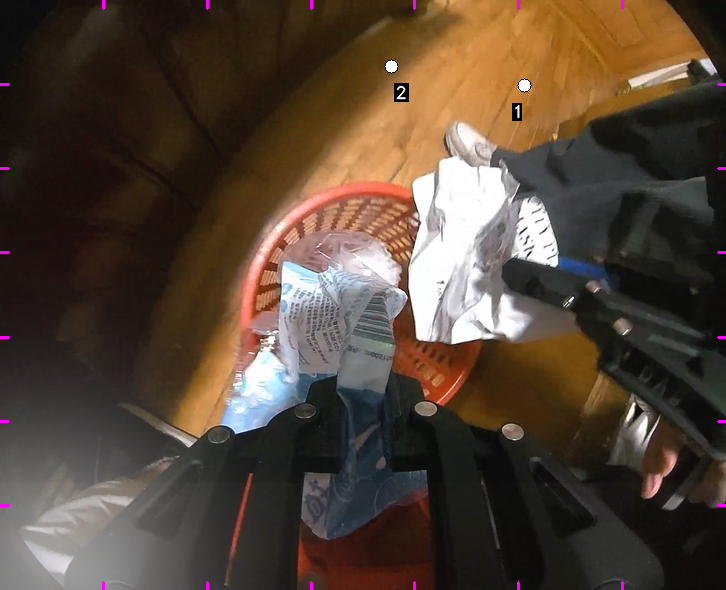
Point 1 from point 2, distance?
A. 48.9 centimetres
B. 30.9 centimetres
A.

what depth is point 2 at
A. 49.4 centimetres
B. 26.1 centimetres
A.

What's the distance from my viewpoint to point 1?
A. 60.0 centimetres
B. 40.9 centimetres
A.

